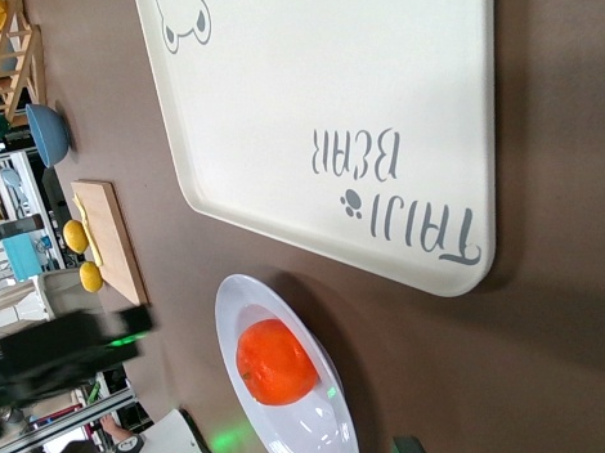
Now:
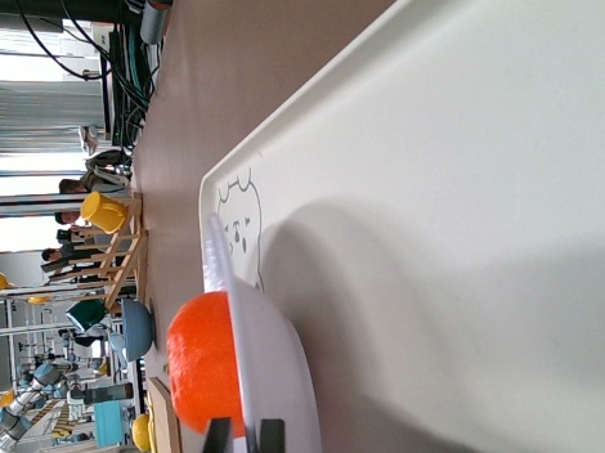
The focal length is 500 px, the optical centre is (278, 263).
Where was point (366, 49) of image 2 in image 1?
out of view
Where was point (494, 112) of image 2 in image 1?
out of view
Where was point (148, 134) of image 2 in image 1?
out of view
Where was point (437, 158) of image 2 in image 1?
out of view
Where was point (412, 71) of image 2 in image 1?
out of view
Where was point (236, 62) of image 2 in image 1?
out of view
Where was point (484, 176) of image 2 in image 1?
out of view
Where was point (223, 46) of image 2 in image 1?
out of view
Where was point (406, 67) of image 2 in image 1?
out of view
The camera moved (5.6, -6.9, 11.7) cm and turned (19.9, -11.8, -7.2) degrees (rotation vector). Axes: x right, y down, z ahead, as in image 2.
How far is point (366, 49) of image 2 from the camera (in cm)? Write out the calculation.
Match in image 1: out of view, so can't triangulate
Estimated depth ≈ 16.8 cm
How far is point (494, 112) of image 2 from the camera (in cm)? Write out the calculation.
Match in image 1: out of view, so can't triangulate
Estimated depth ≈ 12.6 cm
